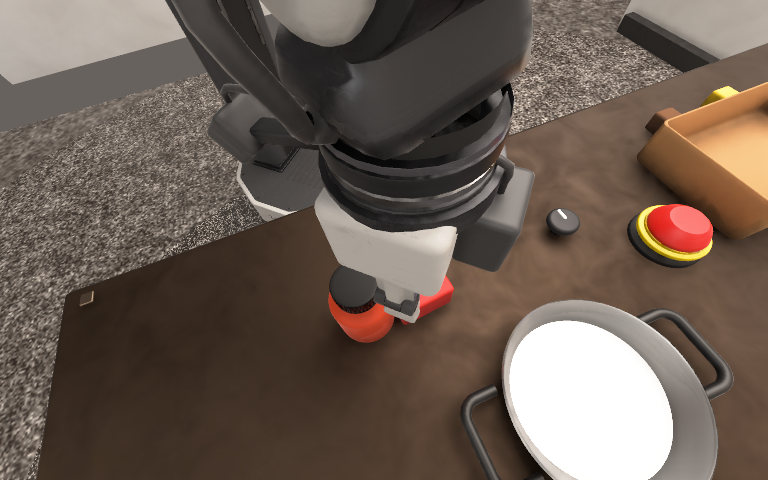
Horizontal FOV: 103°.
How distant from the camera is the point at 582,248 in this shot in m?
0.36

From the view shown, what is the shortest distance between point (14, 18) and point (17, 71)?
35.4 centimetres

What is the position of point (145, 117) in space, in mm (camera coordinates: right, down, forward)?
(-1381, -709, 1793)

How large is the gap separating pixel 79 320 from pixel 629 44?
2572mm

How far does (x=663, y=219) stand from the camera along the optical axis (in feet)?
1.10

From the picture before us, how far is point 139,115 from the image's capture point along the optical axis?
180.7 cm

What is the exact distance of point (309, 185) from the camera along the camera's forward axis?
109.2 centimetres

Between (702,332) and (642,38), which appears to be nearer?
(702,332)

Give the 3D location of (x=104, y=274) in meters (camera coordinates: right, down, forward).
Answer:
(-1.150, 0.142, 1.274)

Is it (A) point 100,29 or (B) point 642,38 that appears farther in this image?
(A) point 100,29

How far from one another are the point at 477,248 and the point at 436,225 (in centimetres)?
3.4

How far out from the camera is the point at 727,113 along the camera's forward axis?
421 mm

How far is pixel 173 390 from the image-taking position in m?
0.32

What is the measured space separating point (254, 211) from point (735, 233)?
1.42 metres

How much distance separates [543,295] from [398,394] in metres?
0.19

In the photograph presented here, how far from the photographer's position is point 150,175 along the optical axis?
5.076 ft

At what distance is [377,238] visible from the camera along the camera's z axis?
0.352 ft

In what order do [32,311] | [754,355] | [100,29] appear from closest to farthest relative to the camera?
[754,355] < [32,311] < [100,29]

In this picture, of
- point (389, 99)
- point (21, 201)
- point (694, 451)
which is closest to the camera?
point (389, 99)

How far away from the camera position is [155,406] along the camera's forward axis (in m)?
0.31

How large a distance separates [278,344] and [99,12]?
2.84 m

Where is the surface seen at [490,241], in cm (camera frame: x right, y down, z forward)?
(4.0, 0.1, 11.7)

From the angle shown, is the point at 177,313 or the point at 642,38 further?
the point at 642,38
